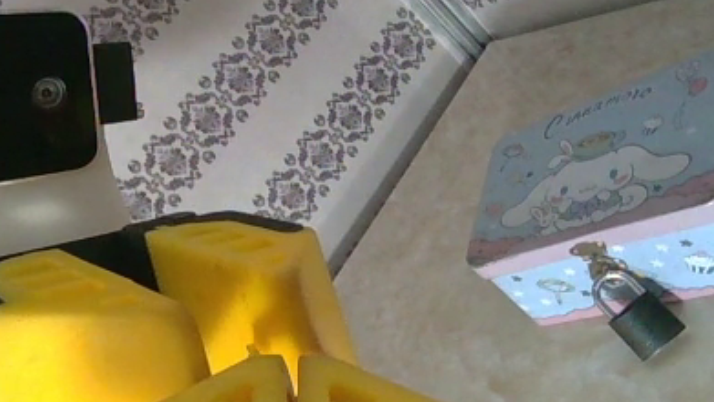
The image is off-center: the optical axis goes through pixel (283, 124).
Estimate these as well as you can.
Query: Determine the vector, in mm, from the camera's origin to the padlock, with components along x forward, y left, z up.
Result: (414, -210, -117)
